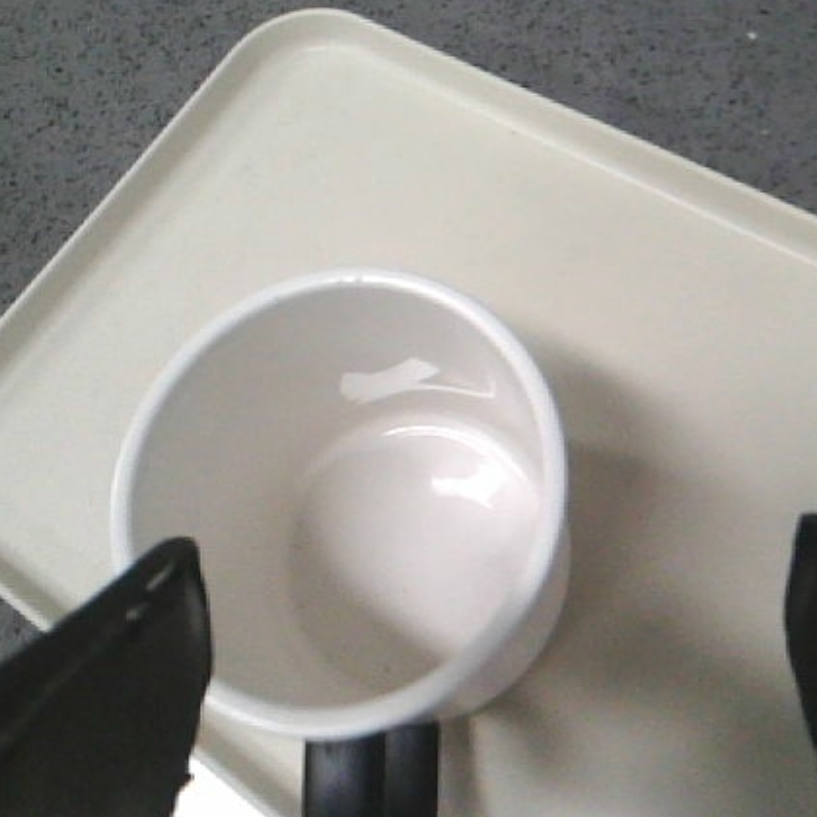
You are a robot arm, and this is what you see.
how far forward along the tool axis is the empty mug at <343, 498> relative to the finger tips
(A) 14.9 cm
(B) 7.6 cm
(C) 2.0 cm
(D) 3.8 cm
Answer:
(A) 14.9 cm
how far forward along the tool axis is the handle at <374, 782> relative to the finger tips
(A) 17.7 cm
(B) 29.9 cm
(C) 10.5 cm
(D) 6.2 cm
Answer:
(D) 6.2 cm
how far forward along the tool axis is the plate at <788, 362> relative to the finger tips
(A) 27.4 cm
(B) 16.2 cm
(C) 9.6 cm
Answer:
(B) 16.2 cm
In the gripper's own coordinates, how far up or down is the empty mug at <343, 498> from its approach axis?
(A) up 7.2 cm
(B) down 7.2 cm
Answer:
(B) down 7.2 cm
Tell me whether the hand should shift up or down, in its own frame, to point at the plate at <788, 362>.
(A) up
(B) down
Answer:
(B) down
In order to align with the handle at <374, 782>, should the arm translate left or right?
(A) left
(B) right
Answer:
(A) left
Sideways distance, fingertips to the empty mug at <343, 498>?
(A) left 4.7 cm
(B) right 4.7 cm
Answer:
(A) left 4.7 cm
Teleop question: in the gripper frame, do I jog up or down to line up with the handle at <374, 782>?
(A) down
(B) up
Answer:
(A) down
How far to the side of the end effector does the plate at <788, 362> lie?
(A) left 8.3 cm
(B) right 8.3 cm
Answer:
(B) right 8.3 cm
